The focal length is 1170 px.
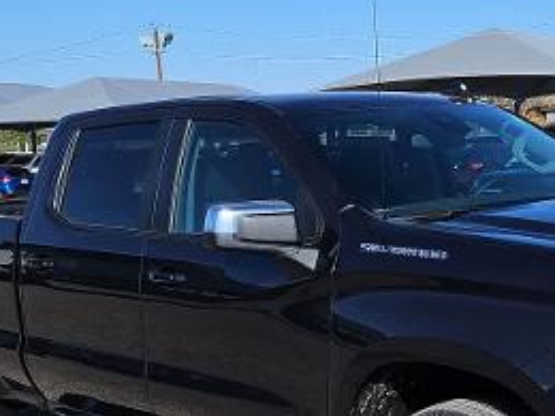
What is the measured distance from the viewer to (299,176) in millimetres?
4302

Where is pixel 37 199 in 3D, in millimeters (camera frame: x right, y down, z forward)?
(-1111, -34, 5687)

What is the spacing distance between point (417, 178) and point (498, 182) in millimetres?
346

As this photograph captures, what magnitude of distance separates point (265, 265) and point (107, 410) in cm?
135

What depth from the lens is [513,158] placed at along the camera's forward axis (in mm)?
4761

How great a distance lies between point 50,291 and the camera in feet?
17.7

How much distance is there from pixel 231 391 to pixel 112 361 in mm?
802

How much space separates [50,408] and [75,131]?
1.30 m

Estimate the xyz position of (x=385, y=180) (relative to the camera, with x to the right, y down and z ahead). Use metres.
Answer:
(0.40, -0.10, 4.34)

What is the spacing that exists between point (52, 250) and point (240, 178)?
1174 millimetres

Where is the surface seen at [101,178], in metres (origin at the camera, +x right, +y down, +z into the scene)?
(-0.77, -0.13, 5.35)

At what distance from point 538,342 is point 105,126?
271cm

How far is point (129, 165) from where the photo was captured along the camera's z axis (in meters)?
5.20

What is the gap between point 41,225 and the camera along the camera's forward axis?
556 cm

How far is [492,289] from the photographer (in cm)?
348

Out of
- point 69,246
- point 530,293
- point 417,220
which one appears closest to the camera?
point 530,293

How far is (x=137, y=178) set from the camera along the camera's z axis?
5.10 m

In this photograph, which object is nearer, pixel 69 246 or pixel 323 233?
pixel 323 233

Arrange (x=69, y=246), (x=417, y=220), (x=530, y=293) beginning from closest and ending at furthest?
(x=530, y=293) → (x=417, y=220) → (x=69, y=246)

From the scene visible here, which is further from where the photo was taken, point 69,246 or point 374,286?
point 69,246

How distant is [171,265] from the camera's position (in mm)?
4660

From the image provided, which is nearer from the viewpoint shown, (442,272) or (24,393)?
(442,272)

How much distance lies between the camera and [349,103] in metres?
4.78
